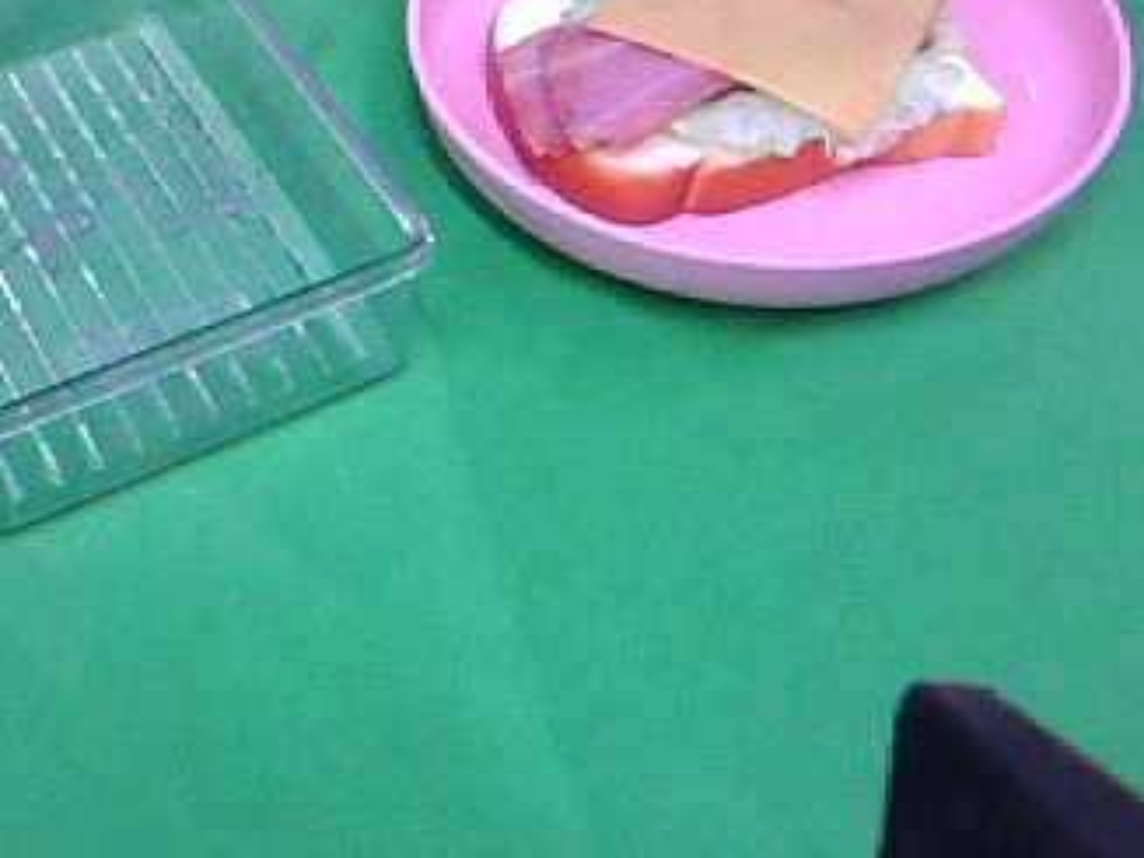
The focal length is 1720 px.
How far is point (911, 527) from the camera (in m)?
0.43
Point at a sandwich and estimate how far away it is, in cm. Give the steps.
Pixel: (746, 54)
Edges: (499, 106), (943, 6)
Span in pixels = √((943 − 499)² + (106 − 6)²) = 455 px
True span ≈ 13.5 cm
Depth = focal length × true span ÷ span in pixels = 1720 × 13.5 ÷ 455 = 51.0 cm
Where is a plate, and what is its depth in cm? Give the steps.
Pixel: (886, 229)
Edges: (411, 59), (1131, 59)
Span in pixels = 1131 − 411 = 720 px
True span ≈ 20.8 cm
Depth = focal length × true span ÷ span in pixels = 1720 × 20.8 ÷ 720 = 49.7 cm
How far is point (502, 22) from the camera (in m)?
0.53
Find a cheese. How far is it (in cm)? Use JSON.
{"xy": [816, 15], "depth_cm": 51.0}
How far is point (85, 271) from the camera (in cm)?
49.1
